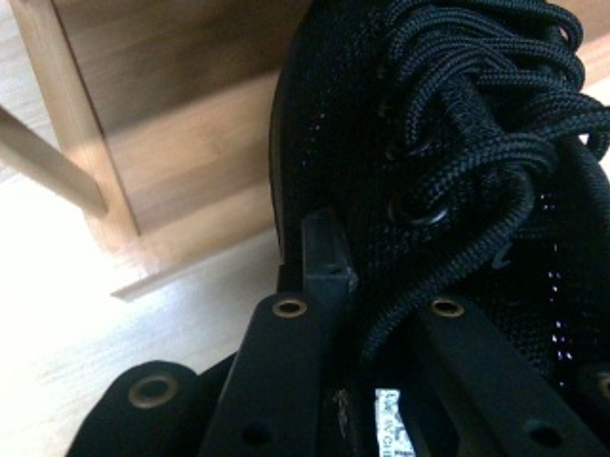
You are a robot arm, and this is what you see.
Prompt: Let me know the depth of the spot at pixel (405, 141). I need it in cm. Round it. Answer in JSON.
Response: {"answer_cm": 9}

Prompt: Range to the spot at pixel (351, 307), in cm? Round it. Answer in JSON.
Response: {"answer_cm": 8}

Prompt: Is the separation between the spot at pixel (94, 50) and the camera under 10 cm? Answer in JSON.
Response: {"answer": false}

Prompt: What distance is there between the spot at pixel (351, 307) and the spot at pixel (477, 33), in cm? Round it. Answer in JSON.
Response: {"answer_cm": 8}

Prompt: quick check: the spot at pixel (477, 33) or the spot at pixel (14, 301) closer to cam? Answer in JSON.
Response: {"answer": "spot at pixel (477, 33)"}

